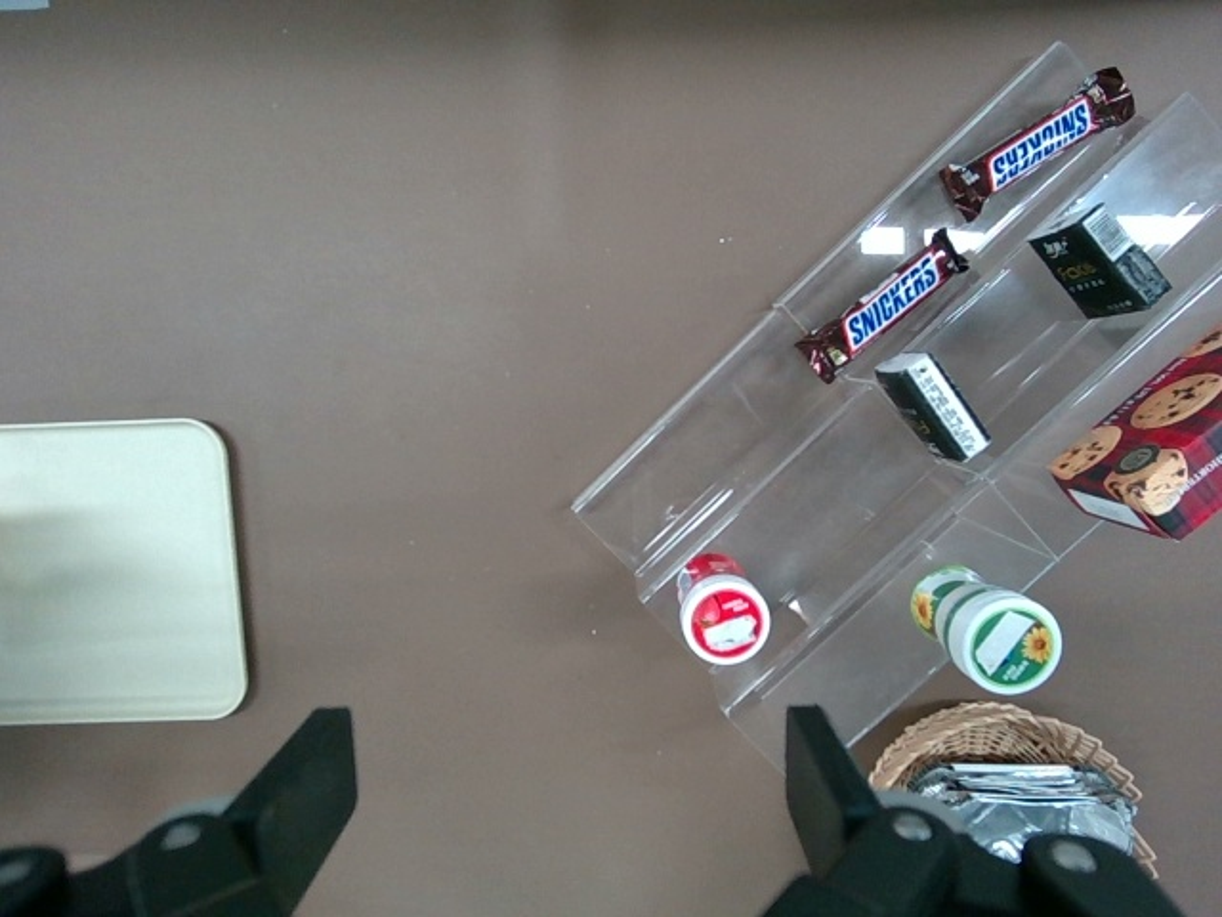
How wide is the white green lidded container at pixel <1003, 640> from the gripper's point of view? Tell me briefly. Around 0.046 m, I'd say.
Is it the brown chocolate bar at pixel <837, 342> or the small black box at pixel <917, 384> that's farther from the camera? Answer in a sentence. The brown chocolate bar is more distant.
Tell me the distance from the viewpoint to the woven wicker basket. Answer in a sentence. It's roughly 0.627 m from the lens.
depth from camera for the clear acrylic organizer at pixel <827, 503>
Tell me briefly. About 0.618 m from the camera.
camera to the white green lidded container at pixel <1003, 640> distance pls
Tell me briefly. Roughly 0.378 m from the viewpoint.
